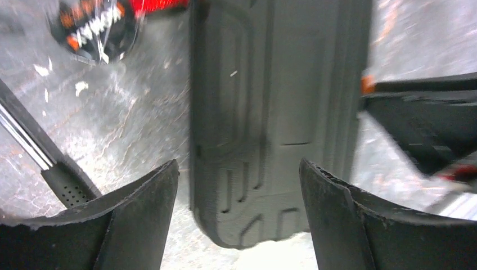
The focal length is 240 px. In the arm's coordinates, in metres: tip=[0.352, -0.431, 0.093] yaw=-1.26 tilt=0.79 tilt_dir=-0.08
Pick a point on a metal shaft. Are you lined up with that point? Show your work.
Metal shaft: at (9, 122)
Going straight down, the gripper lands at: (228, 158)
Gap right in the image ≈ -0.140 m
Gap up in the image ≈ 0.024 m
Image right, in the arm's axes = (cos(yaw), sin(yaw)) = (cos(-1.26), sin(-1.26)) = (0.306, -0.952)
Image up, in the arm's axes = (-sin(yaw), cos(yaw)) = (0.952, 0.306)
Move = gap right × image right + gap up × image up = -0.140 × (0.306, -0.952) + 0.024 × (0.952, 0.306) = (-0.020, 0.141) m
Goal = tip + move = (0.352, -0.431) + (-0.020, 0.141) = (0.332, -0.290) m
Length of the move = √((-0.020)² + 0.141²) = 0.142 m
Lined up (within 0.02 m)? 0.142 ≥ 0.02, so no
